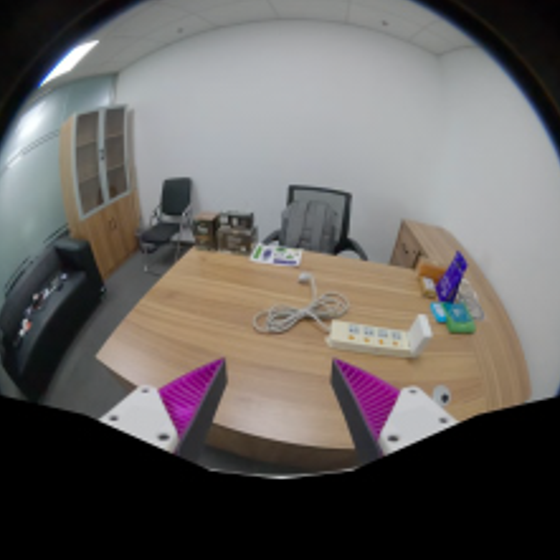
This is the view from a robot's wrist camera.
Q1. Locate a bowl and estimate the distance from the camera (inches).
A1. Not in the image

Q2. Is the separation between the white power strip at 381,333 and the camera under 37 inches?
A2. Yes

